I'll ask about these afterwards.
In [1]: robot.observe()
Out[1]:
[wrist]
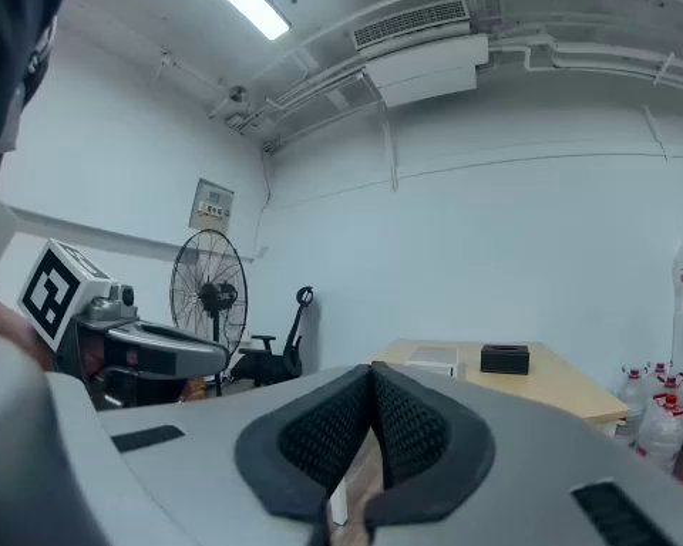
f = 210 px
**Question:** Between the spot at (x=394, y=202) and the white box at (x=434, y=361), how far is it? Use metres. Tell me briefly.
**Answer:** 1.38 m

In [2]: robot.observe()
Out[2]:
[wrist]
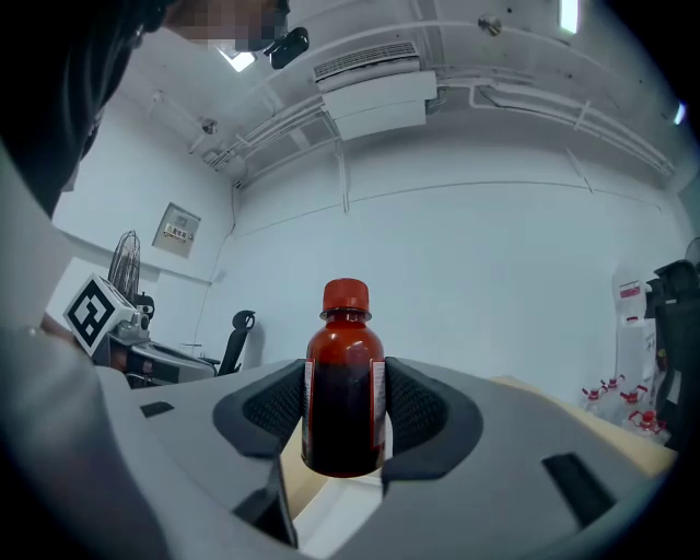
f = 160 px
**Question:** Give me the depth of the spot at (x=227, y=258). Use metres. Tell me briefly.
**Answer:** That's 1.84 m.

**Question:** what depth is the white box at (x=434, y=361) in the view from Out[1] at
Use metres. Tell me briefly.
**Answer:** Looks like 0.72 m.

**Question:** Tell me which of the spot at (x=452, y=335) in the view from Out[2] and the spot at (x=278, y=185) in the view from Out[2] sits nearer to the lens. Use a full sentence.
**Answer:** The spot at (x=452, y=335) in the view from Out[2] sits closer.

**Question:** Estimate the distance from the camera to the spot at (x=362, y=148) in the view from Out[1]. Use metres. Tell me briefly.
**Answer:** Close to 1.97 m.

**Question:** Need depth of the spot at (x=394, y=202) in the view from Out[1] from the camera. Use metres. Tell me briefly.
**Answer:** Approximately 1.73 m.

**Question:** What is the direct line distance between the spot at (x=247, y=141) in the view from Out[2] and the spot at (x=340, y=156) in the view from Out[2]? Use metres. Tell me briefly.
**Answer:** The distance is about 1.18 m.

